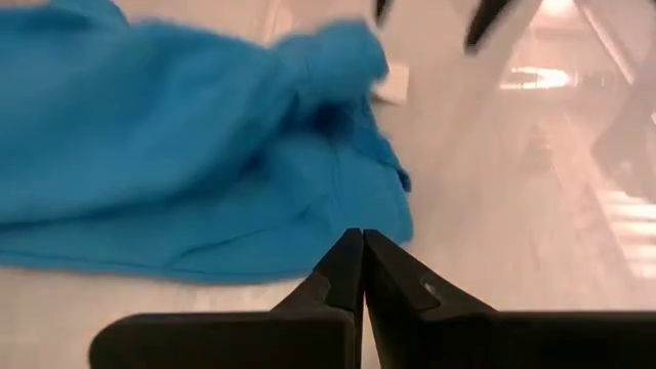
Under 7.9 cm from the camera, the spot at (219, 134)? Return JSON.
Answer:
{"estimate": false}
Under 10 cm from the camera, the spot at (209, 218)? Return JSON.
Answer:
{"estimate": false}
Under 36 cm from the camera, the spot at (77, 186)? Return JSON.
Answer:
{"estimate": true}
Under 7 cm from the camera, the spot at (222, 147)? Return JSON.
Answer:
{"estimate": false}
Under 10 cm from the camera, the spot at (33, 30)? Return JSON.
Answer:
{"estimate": false}
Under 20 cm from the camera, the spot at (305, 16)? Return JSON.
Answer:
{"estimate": false}
